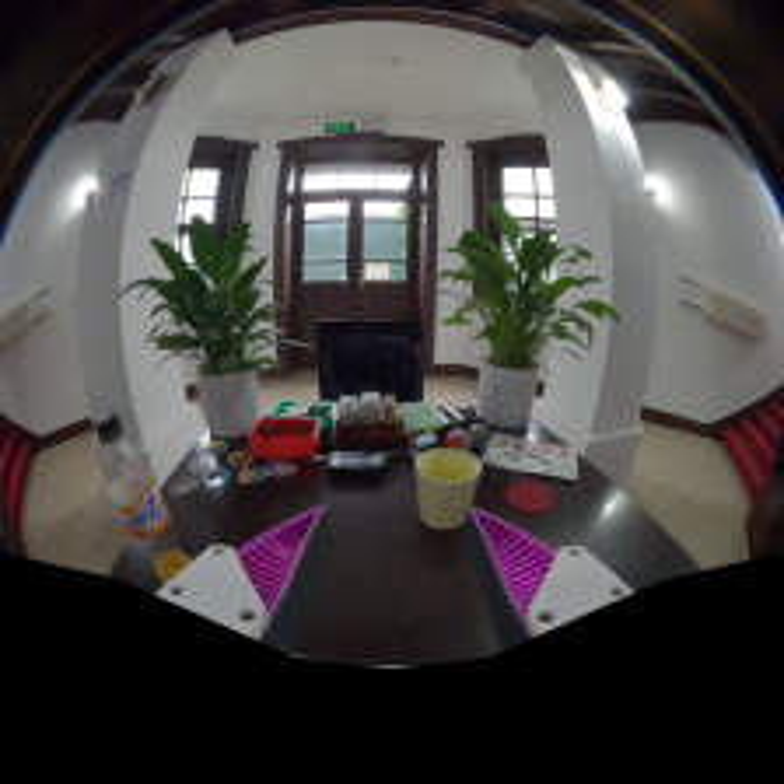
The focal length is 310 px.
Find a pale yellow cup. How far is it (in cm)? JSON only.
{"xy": [446, 488], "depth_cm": 38.0}
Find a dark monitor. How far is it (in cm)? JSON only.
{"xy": [369, 362], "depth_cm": 114.6}
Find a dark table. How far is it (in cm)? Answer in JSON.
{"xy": [369, 579], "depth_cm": 32.7}
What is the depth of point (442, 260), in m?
3.322
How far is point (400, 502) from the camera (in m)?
0.481
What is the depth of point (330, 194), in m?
3.266
